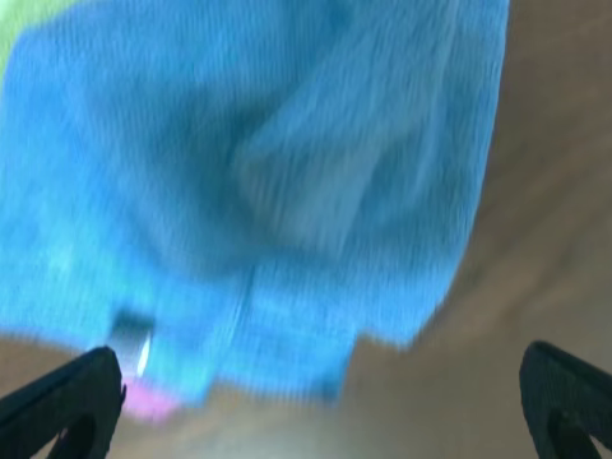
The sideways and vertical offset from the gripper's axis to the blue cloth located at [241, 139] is 3 cm left and 4 cm up.
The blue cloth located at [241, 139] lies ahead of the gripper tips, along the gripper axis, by 9 cm.
